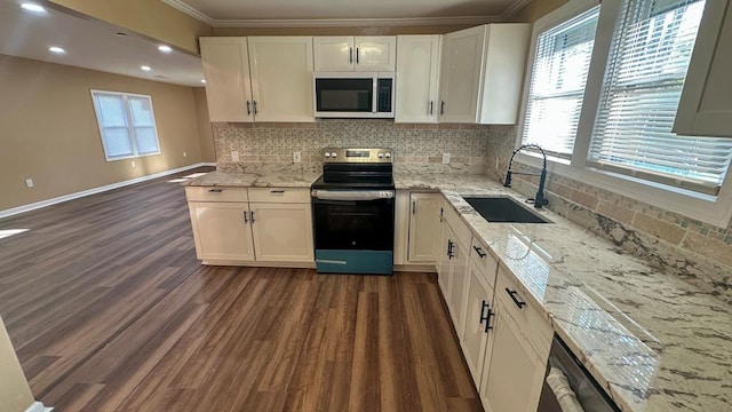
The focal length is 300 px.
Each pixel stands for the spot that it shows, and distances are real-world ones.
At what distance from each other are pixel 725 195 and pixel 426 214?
186cm

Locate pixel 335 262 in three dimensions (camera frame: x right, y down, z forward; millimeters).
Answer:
(-290, 541, 2898)

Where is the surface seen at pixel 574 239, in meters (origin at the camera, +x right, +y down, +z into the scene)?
(1.03, 0.17, 1.50)

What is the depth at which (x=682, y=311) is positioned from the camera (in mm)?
940

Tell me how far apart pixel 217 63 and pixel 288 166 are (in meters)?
1.14

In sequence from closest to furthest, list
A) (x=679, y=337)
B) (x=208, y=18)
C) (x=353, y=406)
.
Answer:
1. (x=679, y=337)
2. (x=353, y=406)
3. (x=208, y=18)

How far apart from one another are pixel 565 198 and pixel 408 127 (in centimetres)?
166

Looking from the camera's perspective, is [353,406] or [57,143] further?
[57,143]

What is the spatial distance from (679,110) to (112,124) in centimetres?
855

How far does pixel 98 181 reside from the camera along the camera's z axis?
614cm

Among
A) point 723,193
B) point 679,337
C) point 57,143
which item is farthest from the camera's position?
point 57,143

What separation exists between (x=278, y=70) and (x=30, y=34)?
316cm

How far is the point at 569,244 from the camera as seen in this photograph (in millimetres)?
1438

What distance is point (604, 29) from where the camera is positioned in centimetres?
154

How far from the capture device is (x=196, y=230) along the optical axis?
9.84 ft

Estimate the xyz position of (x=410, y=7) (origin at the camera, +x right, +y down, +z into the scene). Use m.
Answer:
(0.37, -1.66, 2.53)

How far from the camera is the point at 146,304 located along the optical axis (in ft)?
8.14

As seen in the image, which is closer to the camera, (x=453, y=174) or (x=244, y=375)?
(x=244, y=375)

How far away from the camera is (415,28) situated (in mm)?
2871

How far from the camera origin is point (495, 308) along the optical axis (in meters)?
1.37

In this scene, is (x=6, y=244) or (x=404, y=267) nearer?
(x=404, y=267)

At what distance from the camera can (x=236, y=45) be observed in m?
2.74

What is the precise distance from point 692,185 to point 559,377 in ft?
3.03
